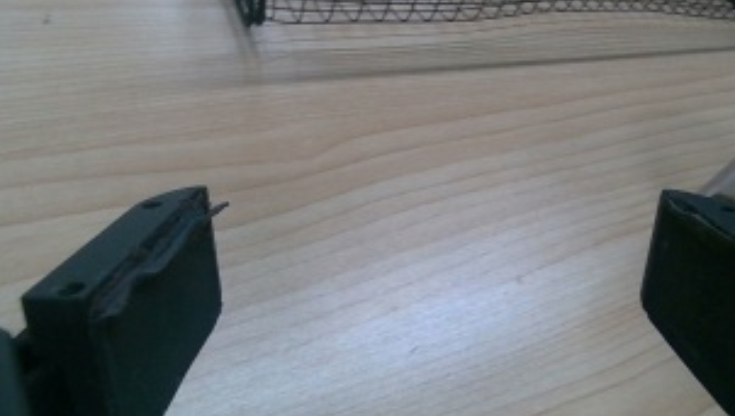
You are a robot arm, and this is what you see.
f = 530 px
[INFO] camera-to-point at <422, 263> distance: 18.2cm
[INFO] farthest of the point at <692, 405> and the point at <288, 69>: the point at <288, 69>
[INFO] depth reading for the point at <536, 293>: 18.4cm
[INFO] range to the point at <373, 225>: 18.8cm
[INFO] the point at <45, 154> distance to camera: 17.9cm
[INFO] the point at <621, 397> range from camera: 16.6cm
